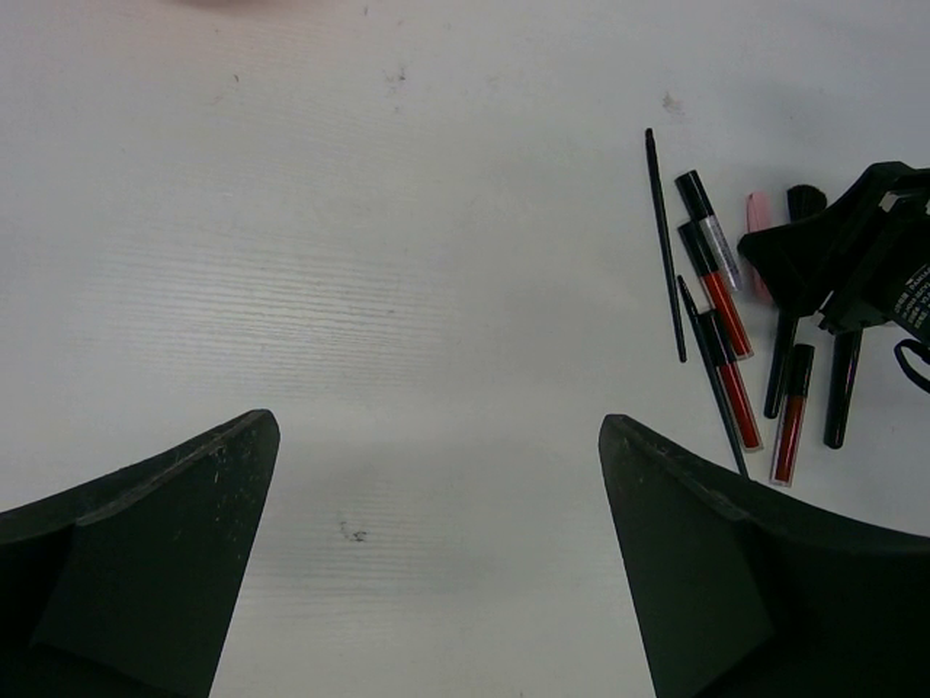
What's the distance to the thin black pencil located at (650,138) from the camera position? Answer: 388 mm
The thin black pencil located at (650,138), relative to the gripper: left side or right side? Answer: right
